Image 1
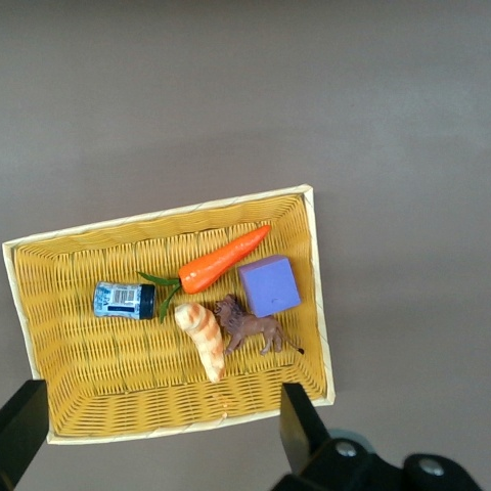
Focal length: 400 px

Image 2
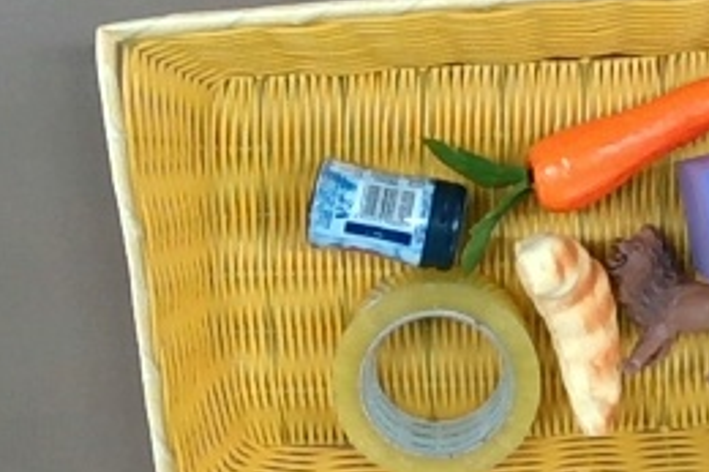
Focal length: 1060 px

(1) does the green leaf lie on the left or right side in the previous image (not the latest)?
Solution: Left.
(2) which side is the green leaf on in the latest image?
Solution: Right.
